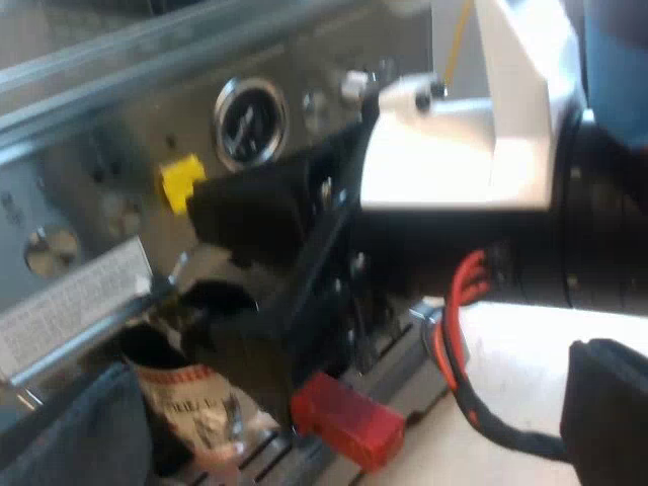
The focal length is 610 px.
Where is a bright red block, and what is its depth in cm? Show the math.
Pixel: (349, 419)
Edges: (296, 392), (396, 450)
Apparent size = sqrt((396 - 296)^2 + (450 - 392)^2) = 116 px
Actual size: about 4.7 cm
Distance from the camera = focal length * actual size / apparent size = 610 * 4.7 / 116 = 24.7 cm
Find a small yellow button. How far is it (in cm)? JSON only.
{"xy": [180, 182], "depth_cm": 25.8}
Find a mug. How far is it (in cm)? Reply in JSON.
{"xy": [192, 405], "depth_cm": 35.0}
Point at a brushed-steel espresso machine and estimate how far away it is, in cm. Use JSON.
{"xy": [111, 133], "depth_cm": 23.0}
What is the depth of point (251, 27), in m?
0.272
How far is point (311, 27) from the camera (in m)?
0.295
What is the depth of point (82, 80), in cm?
22.2
